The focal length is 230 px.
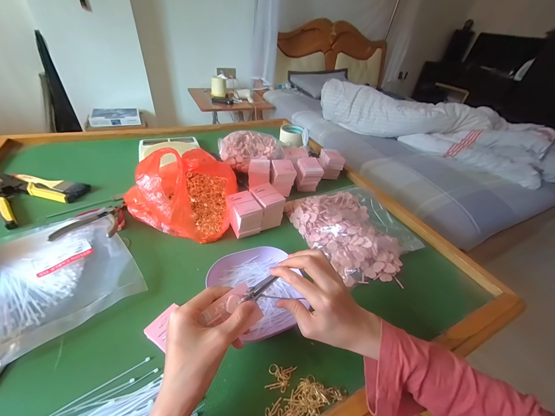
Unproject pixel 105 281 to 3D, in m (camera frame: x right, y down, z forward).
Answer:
(-0.253, 0.108, 0.346)

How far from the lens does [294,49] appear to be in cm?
180.1

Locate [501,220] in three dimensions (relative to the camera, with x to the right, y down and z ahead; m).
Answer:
(1.114, 0.063, 1.167)

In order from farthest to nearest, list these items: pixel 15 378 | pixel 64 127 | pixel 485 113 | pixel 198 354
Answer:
1. pixel 64 127
2. pixel 485 113
3. pixel 15 378
4. pixel 198 354

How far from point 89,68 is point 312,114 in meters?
1.40

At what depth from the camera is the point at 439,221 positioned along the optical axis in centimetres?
95.2

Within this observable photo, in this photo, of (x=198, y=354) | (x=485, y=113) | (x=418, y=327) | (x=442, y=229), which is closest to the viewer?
(x=198, y=354)

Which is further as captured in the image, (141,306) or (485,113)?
(485,113)

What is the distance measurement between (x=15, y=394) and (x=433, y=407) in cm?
45.9

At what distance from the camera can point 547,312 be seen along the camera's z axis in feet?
3.96

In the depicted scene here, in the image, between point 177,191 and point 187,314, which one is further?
point 177,191

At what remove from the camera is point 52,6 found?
47.74 inches

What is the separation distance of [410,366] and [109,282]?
0.41m

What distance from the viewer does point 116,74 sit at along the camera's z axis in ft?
4.92

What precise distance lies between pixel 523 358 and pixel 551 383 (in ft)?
0.35

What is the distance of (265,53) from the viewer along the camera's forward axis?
5.556 feet

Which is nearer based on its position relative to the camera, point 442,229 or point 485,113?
point 442,229

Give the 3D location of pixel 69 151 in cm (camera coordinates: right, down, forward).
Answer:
(-55.3, -14.9, 62.6)

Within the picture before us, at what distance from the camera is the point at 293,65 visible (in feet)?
6.08

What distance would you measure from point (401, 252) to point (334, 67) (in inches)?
79.86

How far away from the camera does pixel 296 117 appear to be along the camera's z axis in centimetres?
153.6

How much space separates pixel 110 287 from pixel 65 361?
92mm

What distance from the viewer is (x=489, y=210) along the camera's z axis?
114.6cm
